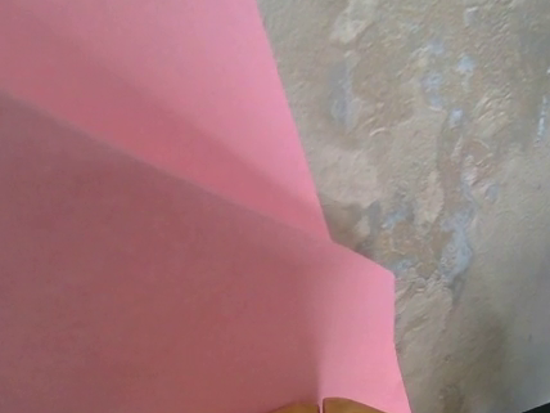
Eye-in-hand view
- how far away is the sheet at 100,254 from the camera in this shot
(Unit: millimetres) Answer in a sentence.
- The estimated depth of the sheet at 100,254 from the camera is 65 millimetres.
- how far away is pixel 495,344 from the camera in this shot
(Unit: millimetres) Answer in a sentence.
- The estimated depth of pixel 495,344 from the camera is 136 millimetres.
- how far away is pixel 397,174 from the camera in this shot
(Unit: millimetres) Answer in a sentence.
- The estimated depth of pixel 397,174 from the camera is 96 millimetres.
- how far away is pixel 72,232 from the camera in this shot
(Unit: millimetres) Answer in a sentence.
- The estimated depth of pixel 72,232 from the camera is 62 millimetres.
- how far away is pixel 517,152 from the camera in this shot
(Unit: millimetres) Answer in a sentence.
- The estimated depth of pixel 517,152 from the camera is 121 millimetres.
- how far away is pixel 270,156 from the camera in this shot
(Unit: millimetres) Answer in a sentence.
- The estimated depth of pixel 270,156 from the camera is 78 millimetres.
